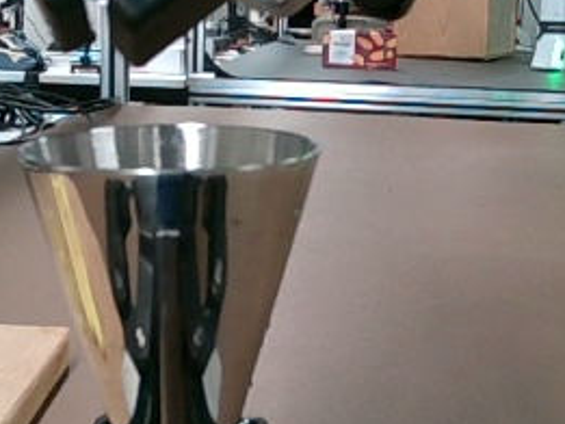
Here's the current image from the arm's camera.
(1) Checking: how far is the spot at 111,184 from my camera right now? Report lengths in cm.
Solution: About 10.3 centimetres.
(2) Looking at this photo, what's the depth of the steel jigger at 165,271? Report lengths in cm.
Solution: About 10.8 centimetres.
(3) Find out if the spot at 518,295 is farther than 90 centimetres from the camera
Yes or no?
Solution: No.
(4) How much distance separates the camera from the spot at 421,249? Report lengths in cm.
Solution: About 64.2 centimetres.
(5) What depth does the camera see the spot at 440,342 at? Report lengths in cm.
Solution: About 46.3 centimetres.
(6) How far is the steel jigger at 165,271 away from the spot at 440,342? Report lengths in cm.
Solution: About 37.5 centimetres.
